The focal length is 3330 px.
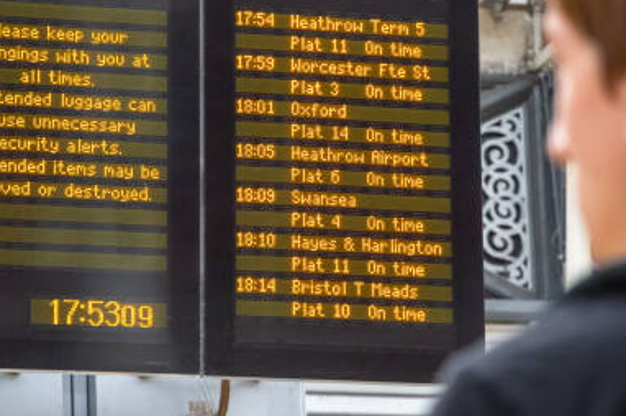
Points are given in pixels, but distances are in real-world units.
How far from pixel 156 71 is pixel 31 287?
36.1 inches

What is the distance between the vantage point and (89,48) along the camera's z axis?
34.2 feet

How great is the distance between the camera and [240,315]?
1013cm

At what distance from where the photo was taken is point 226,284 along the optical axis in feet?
33.3

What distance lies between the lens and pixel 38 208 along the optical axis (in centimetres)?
1008

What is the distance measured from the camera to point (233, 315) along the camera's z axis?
10115 mm

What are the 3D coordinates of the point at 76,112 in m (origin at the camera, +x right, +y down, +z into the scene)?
(-0.73, -0.30, 10.27)

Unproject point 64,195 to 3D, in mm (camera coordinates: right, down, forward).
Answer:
(-754, -37, 10123)

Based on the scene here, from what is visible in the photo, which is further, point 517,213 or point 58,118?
point 517,213

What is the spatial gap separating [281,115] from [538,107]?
736 cm

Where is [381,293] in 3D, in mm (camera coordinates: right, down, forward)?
(211, 267, 10355)

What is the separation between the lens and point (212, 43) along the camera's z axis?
10.6 meters

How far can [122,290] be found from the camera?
10050 mm

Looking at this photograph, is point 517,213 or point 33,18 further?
point 517,213

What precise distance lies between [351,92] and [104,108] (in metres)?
0.85

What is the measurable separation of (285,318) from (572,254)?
98.2 inches

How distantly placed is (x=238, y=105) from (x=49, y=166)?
688 millimetres

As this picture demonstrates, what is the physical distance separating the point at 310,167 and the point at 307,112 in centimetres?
20

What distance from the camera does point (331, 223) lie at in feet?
34.0

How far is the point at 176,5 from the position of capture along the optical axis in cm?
1059

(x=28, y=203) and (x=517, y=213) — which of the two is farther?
(x=517, y=213)
